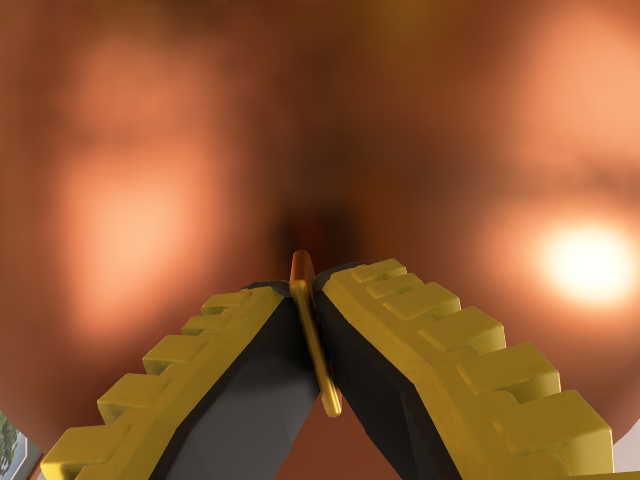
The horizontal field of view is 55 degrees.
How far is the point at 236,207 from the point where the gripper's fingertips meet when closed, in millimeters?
39

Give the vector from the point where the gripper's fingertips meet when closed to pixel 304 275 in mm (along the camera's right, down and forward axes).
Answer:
(-3, -14, -11)

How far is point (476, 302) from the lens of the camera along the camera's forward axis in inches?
6.48

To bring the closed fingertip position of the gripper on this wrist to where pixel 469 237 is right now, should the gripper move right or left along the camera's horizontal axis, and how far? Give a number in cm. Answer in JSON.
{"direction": "right", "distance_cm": 3.9}

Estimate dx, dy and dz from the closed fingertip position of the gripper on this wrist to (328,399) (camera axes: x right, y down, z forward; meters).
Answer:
(0.003, 0.014, -0.003)

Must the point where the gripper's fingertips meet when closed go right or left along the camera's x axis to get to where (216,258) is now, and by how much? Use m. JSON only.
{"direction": "left", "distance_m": 0.027}

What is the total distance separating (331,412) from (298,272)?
3.4 centimetres

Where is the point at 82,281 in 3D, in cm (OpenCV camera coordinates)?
(-6.4, 1.1, 16.3)

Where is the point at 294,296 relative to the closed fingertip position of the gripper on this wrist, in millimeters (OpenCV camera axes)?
(-5, -10, -12)

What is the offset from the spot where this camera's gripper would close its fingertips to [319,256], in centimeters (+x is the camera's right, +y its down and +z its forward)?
(0.1, -1.7, 2.1)

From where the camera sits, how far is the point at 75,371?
0.175 meters

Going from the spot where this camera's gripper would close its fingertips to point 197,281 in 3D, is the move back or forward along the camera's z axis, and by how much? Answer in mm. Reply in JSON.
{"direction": "forward", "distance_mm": 24}

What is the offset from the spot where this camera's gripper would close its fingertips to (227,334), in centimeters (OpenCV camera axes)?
(-1.7, -0.3, -2.2)

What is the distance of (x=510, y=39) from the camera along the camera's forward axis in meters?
0.138

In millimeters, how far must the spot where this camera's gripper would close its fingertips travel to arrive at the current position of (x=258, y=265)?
31

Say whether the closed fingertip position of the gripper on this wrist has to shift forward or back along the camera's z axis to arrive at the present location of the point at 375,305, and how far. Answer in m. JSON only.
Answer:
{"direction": "back", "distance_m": 0.025}

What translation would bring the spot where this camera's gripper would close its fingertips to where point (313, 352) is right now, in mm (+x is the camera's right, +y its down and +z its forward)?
(-1, 3, -7)

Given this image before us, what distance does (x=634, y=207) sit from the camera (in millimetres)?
153
